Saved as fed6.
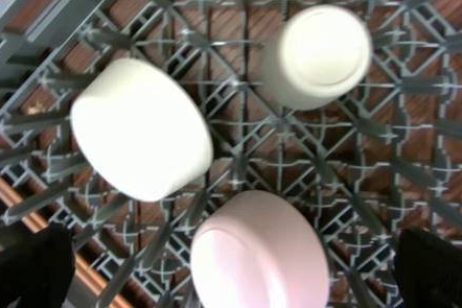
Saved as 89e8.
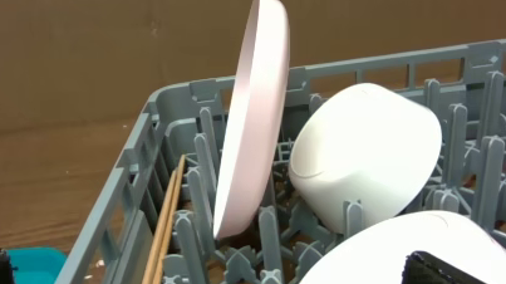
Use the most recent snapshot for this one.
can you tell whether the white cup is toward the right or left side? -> right
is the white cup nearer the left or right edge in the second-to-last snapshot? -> left
